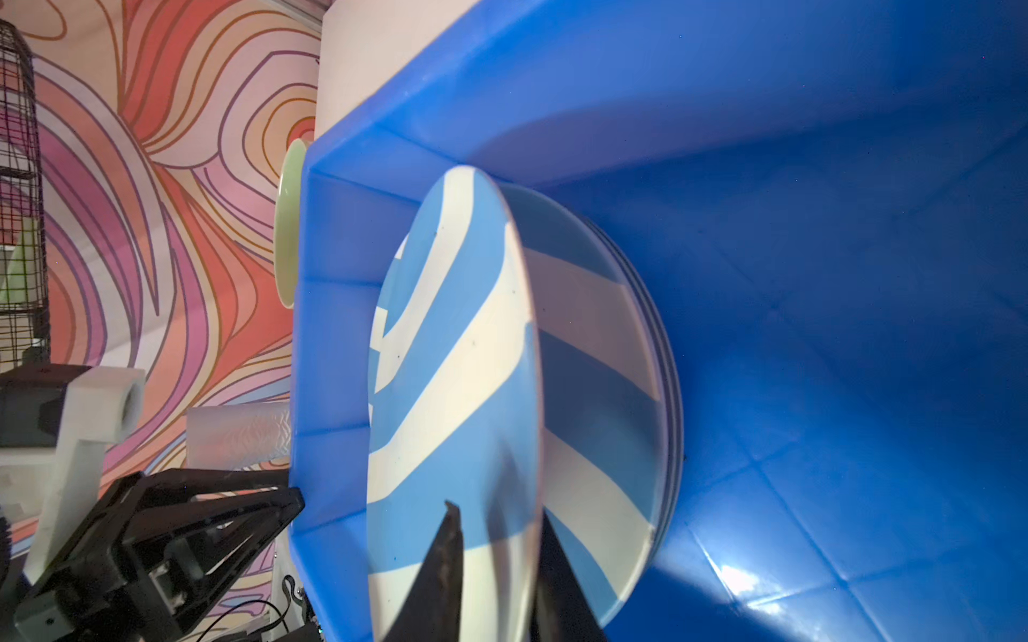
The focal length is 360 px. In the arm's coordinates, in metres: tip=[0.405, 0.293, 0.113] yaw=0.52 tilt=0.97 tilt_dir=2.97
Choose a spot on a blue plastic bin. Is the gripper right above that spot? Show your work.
Blue plastic bin: pixel (790, 148)
Where the gripper would land: (489, 524)
Gap right in the image ~ 0.056 m
Gap up in the image ~ 0.105 m
Image right, in the arm's axes = (cos(yaw), sin(yaw)) = (cos(0.52), sin(0.52)) = (0.868, 0.497)
Image up, in the arm's axes = (-sin(yaw), cos(yaw)) = (-0.497, 0.868)
Move = gap right * image right + gap up * image up = 0.056 * (0.868, 0.497) + 0.105 * (-0.497, 0.868) = (-0.004, 0.119) m
Goal = tip + move = (0.405, 0.293) + (-0.004, 0.119) = (0.401, 0.412) m
Length of the move = sqrt((-0.004)**2 + 0.119**2) = 0.119 m
Lined up (within 0.02 m)? 0.119 >= 0.02, so no
